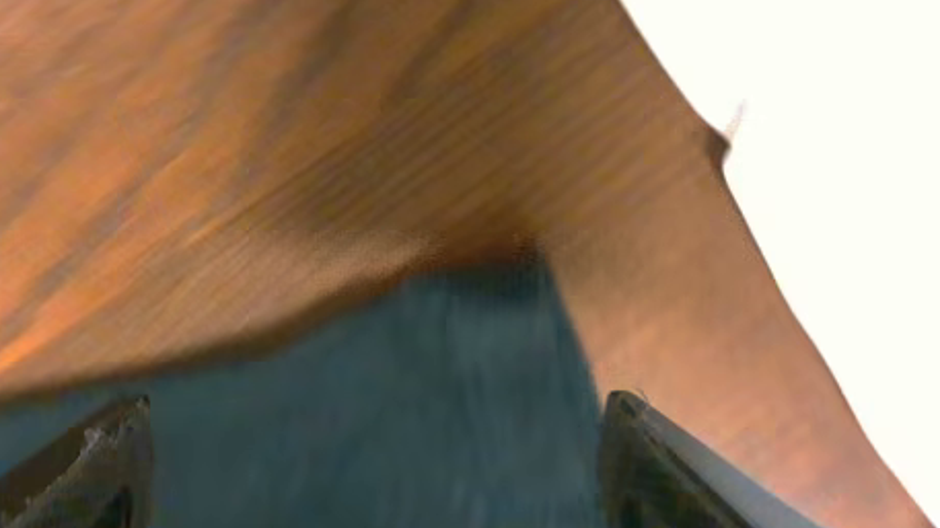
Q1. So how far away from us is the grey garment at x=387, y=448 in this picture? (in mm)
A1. roughly 163 millimeters

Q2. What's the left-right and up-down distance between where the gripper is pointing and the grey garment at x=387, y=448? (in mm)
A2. right: 3 millimeters; down: 52 millimeters

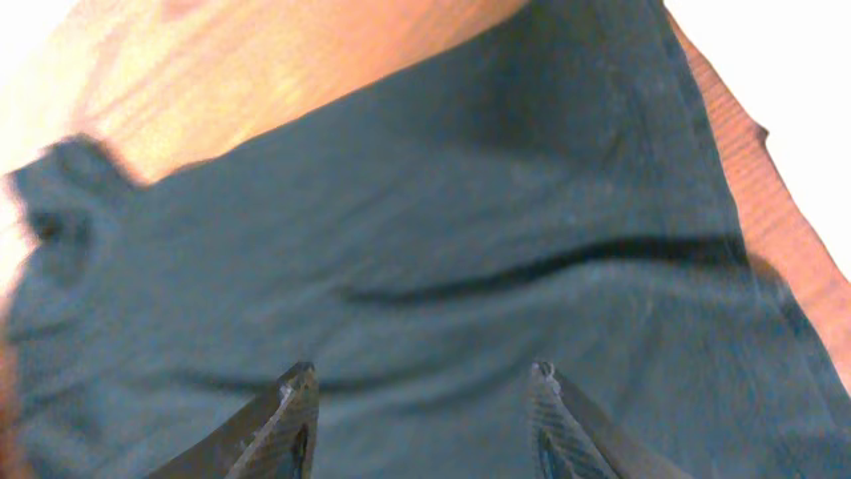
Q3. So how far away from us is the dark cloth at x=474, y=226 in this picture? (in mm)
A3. roughly 247 millimeters

